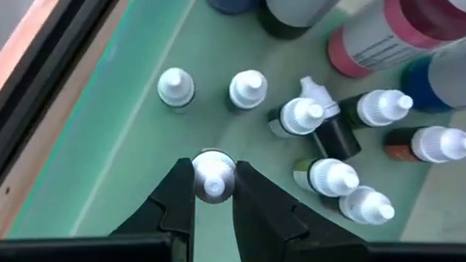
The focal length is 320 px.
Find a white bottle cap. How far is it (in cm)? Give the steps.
Position in the image: (176, 85)
Edge pixels: (157, 87), (193, 87)
Size in pixels = 193 - 157 = 36 px
Actual size: about 1.7 cm
Depth = focal length * actual size / size in pixels = 320 * 1.7 / 36 = 15.1 cm
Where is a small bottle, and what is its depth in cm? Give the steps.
Position in the image: (428, 144)
Edge pixels: (431, 126), (431, 161)
Size in pixels = 161 - 126 = 35 px
Actual size: about 1.7 cm
Depth = focal length * actual size / size in pixels = 320 * 1.7 / 35 = 15.5 cm
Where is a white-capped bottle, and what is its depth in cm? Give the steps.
Position in the image: (364, 204)
Edge pixels: (349, 218), (386, 196)
Size in pixels = sqrt((386 - 349)^2 + (218 - 196)^2) = 43 px
Actual size: about 2.0 cm
Depth = focal length * actual size / size in pixels = 320 * 2.0 / 43 = 14.9 cm
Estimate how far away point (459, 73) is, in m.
0.145
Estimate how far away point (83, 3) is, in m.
0.180
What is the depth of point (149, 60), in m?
0.190
